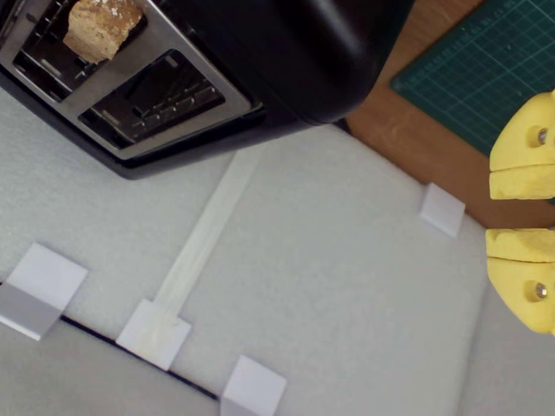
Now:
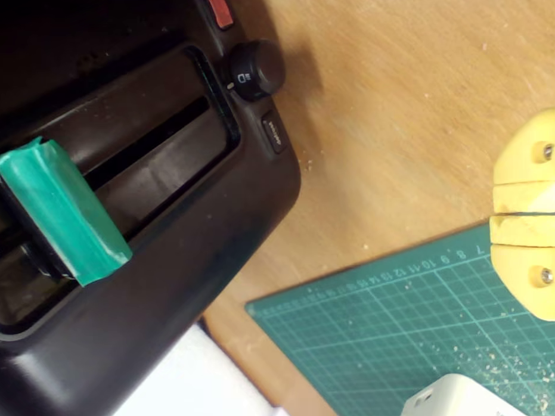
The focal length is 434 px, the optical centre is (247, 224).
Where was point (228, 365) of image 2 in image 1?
[375, 157]
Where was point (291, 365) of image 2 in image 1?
[443, 128]
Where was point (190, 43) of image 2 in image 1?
out of view
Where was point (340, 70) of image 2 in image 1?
out of view
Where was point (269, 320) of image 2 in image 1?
[417, 87]
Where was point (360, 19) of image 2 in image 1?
out of view
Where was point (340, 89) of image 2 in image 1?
out of view
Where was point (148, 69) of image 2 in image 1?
out of view
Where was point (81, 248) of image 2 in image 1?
out of view
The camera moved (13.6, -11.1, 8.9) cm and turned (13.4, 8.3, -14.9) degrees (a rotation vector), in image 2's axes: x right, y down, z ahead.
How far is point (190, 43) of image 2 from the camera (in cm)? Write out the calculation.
Same point in image 1: out of view, so can't triangulate
Estimated depth: about 27.3 cm
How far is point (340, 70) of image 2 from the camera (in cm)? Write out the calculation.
Same point in image 1: out of view, so can't triangulate
Estimated depth: about 33.1 cm
